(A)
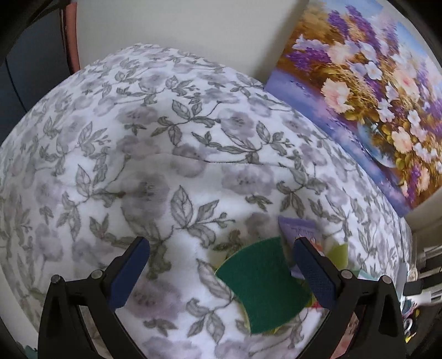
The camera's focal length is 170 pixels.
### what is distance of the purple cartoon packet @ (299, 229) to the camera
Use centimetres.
20.4 cm

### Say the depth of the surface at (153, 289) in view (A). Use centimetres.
15.1 cm

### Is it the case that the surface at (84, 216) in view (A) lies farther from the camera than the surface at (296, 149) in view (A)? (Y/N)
N

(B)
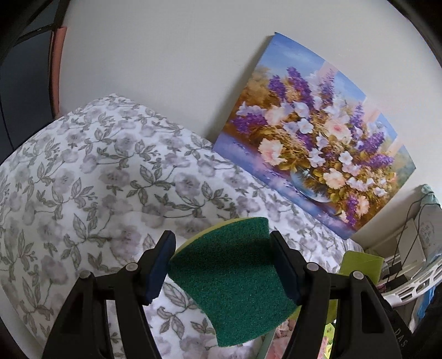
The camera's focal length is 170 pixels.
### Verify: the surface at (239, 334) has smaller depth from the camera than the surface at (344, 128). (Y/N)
Y

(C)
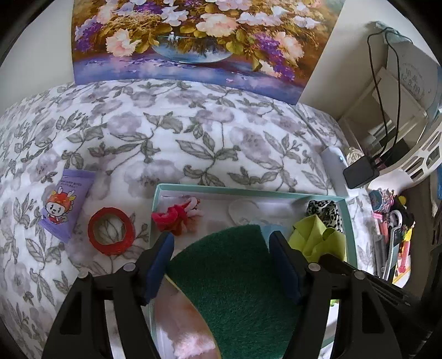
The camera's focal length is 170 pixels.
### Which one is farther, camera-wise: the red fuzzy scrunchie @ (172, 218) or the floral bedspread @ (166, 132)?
The floral bedspread

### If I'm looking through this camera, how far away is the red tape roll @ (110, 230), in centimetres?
16.8 cm

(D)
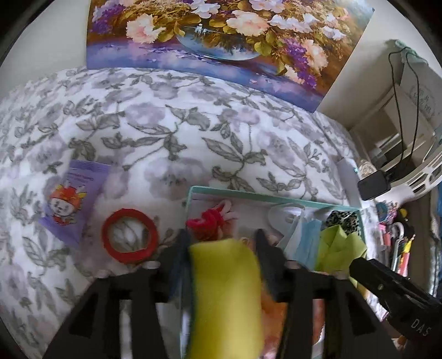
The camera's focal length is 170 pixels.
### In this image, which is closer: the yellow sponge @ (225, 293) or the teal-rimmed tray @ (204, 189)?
The yellow sponge

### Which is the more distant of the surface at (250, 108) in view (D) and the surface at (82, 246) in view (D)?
The surface at (250, 108) in view (D)

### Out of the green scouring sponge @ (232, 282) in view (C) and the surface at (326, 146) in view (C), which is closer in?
The green scouring sponge @ (232, 282) in view (C)

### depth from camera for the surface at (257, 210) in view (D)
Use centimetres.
20.0 cm

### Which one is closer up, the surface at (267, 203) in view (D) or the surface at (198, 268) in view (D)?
The surface at (198, 268) in view (D)

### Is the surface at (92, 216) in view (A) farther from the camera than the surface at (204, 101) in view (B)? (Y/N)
N

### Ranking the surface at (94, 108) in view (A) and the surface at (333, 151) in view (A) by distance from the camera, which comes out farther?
The surface at (333, 151) in view (A)

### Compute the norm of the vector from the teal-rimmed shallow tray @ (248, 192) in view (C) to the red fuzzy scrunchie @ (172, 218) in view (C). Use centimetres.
9.5 cm

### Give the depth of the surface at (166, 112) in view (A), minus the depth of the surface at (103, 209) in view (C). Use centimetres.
9.7 cm

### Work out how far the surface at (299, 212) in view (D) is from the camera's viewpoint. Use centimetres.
21.5 cm

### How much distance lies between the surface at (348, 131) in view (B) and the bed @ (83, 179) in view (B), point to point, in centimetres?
65.8 cm

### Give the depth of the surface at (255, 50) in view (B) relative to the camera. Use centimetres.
33.1 cm

